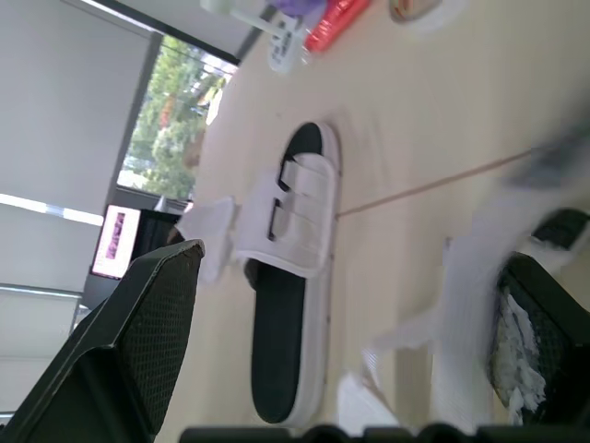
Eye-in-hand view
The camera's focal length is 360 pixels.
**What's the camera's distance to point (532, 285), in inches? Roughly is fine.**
3 inches

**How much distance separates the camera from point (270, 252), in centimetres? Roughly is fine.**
28 centimetres

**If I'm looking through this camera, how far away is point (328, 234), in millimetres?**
296 millimetres

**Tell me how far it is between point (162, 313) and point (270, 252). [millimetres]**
211 millimetres

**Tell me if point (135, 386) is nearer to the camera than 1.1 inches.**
no

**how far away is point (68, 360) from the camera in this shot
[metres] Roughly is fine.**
0.06 metres

